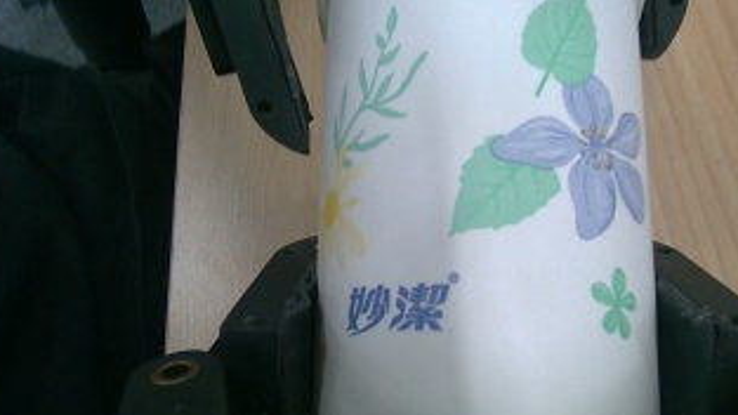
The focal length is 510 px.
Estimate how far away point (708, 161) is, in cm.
19.6
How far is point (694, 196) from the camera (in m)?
0.191
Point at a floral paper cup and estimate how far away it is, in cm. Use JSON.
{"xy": [489, 253], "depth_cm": 6.4}
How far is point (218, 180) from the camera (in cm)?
19.0
